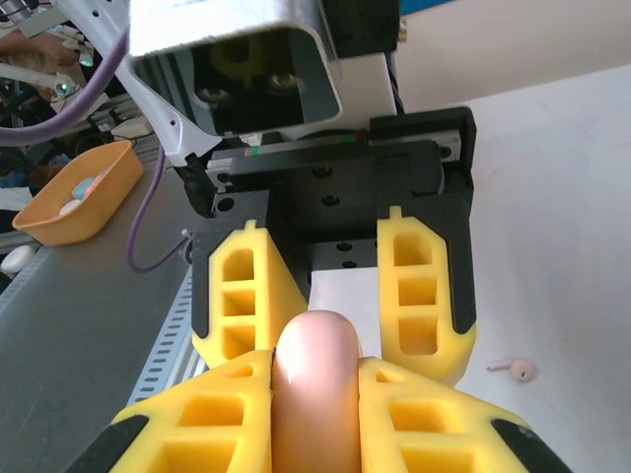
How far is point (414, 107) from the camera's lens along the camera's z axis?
697 millimetres

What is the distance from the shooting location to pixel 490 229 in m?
0.410

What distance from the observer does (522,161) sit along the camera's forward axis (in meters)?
0.470

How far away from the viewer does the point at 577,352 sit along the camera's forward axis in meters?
0.296

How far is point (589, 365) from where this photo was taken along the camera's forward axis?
0.944ft

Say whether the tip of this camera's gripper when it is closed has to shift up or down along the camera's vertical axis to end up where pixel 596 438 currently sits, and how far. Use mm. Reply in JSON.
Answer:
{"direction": "down", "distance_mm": 101}

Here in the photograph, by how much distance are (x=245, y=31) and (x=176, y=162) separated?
0.376 meters

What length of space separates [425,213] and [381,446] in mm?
71

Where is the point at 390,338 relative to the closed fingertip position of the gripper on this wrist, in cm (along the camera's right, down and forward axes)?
(1.9, -0.6, 0.9)

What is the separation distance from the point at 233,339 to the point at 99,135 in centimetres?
125.8

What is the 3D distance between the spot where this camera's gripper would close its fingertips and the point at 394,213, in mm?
51

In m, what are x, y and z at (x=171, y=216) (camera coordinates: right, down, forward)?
(-0.238, -0.034, 0.645)

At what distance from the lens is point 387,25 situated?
0.295 feet

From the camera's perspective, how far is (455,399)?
0.069 meters

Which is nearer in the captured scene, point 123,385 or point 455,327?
point 455,327

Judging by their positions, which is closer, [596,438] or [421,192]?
[421,192]

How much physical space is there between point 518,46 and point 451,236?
0.650 metres

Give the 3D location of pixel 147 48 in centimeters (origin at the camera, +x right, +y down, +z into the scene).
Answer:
(-3.3, -3.8, 7.7)

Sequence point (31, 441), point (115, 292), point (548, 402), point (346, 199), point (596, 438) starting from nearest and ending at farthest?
point (346, 199) < point (596, 438) < point (548, 402) < point (31, 441) < point (115, 292)

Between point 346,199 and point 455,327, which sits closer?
point 455,327

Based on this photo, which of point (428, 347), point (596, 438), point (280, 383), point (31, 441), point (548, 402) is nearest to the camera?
point (280, 383)

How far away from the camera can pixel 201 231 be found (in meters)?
0.126

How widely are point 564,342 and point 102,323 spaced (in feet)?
1.709

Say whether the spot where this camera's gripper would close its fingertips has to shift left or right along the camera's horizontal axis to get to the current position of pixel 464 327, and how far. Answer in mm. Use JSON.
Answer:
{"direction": "right", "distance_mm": 37}

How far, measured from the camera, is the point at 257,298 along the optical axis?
0.375 feet

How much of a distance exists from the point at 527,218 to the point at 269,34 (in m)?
0.404

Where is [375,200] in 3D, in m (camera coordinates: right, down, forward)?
(0.022, -0.013, 0.140)
